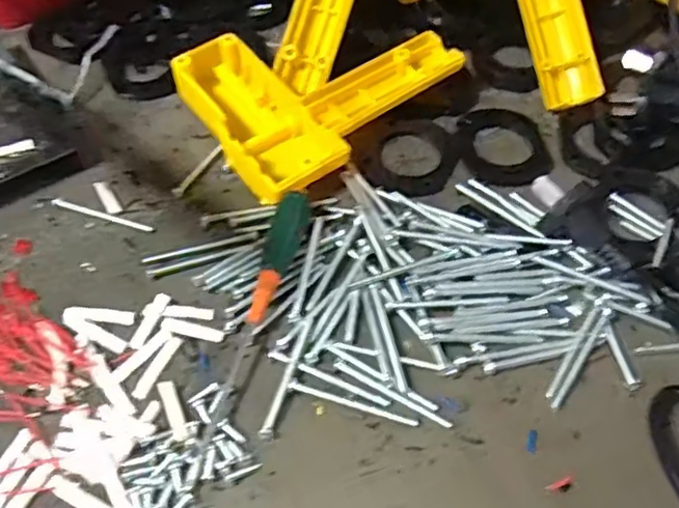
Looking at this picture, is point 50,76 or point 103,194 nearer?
point 103,194

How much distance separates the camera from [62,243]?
34.0cm

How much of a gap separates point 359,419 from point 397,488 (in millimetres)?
33

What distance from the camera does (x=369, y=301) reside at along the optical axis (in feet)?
1.04

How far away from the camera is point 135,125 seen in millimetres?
394

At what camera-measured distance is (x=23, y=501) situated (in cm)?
26.0

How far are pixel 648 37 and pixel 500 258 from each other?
21.8 cm

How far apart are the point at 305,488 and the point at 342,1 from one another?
0.915 feet

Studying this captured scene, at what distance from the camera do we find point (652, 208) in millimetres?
356

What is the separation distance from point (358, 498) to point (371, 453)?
0.02m

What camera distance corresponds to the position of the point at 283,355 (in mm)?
297

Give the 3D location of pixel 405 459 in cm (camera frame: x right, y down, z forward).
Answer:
(2.7, 8.5, 27.5)

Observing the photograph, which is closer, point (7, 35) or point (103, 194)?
point (103, 194)

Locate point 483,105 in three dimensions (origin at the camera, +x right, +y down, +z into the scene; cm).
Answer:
(8.8, -9.2, 41.0)

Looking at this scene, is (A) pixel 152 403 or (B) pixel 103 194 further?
(B) pixel 103 194

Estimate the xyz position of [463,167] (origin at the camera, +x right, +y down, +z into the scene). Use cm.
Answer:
(6.9, -4.8, 37.3)

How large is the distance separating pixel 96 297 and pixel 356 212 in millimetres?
134

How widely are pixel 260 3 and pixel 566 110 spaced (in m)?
0.22

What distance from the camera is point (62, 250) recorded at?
0.34 m

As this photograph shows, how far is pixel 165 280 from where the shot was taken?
325 mm

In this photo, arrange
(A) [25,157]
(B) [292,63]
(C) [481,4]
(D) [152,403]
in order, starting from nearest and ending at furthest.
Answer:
(D) [152,403], (A) [25,157], (B) [292,63], (C) [481,4]

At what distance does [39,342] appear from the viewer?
0.30 m

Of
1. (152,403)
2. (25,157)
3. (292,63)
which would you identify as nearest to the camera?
(152,403)
